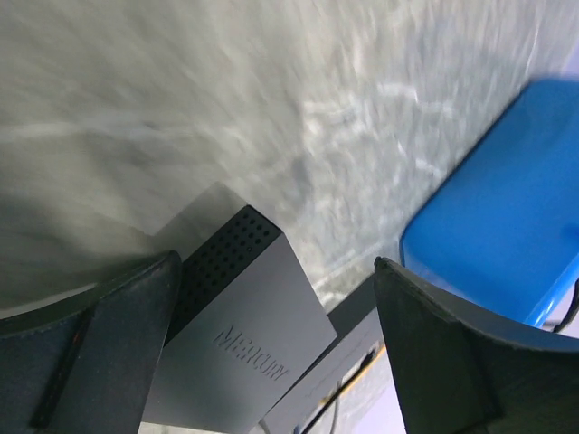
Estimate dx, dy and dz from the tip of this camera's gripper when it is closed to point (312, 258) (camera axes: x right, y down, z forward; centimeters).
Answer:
(2.2, 0.8, 9.0)

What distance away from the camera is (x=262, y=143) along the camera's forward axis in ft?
0.499

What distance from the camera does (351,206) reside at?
9.41 inches

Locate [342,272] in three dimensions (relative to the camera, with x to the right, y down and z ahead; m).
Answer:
(0.044, 0.043, 0.288)

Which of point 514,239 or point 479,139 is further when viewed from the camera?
point 479,139

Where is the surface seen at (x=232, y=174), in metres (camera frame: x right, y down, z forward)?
(-0.024, -0.019, 0.149)

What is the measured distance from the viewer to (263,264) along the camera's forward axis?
150 millimetres

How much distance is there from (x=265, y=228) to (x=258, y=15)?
8.0cm

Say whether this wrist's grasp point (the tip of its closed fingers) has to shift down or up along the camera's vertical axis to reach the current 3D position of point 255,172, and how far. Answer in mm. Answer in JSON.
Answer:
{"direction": "up", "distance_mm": 39}

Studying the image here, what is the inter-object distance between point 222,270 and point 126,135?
6.5cm

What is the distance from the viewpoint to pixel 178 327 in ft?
0.459

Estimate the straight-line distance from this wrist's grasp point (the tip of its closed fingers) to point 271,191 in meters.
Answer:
0.039

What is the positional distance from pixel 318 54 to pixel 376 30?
0.127 ft

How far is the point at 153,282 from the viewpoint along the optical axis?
0.402 feet

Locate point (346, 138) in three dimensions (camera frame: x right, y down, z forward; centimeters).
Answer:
(3.2, -4.4, 19.4)

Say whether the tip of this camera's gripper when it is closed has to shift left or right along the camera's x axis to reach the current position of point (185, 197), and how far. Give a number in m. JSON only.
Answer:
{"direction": "left", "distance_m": 0.035}

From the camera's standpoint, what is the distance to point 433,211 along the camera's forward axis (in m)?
0.329

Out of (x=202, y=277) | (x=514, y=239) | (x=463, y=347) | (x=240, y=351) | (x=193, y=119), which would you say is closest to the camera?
(x=463, y=347)

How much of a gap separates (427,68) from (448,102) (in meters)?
0.057

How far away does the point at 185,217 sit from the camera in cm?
14.4

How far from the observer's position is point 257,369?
0.197 metres

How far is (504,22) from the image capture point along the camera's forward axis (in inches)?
9.99

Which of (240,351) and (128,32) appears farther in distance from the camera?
(240,351)

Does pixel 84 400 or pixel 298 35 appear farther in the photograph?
pixel 298 35

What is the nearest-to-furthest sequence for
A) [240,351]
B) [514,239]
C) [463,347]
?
1. [463,347]
2. [240,351]
3. [514,239]

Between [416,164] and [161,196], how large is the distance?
0.211m

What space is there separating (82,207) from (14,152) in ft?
0.083
